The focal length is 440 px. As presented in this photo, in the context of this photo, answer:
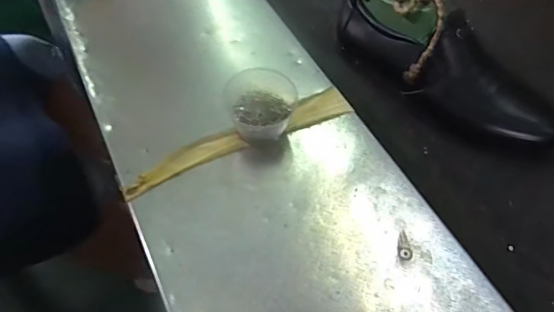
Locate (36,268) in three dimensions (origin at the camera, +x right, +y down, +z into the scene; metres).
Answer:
(-0.546, 0.254, 1.073)

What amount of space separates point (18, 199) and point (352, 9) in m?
0.507

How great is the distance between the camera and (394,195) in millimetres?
381

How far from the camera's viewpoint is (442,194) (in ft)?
1.401

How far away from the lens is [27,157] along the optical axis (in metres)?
0.674

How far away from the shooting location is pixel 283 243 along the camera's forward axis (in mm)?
360

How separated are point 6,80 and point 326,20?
0.538 m

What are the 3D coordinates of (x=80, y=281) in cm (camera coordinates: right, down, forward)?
(-44.5, 28.3, 106.8)

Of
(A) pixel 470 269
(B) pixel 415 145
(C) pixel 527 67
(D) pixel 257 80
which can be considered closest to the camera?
(A) pixel 470 269

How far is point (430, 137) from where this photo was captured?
46.0 cm

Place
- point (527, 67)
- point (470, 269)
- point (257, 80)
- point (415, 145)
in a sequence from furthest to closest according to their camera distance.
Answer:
point (527, 67) > point (415, 145) > point (257, 80) > point (470, 269)

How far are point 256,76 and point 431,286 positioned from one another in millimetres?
233

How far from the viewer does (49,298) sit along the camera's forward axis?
3.515ft

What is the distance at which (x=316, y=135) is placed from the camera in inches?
16.41

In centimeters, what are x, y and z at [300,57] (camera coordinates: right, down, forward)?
(2.7, -10.8, 47.3)

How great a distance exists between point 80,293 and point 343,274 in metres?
0.901

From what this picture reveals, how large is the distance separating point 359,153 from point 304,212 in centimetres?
8.0

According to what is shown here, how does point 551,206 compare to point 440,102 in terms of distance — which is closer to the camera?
point 551,206

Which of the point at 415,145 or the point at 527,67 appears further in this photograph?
the point at 527,67

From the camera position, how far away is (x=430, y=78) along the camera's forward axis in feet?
1.495

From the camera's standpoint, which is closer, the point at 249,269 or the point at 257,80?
the point at 249,269

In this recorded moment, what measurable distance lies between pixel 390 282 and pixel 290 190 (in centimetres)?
11.1

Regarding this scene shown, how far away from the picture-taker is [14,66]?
762 mm
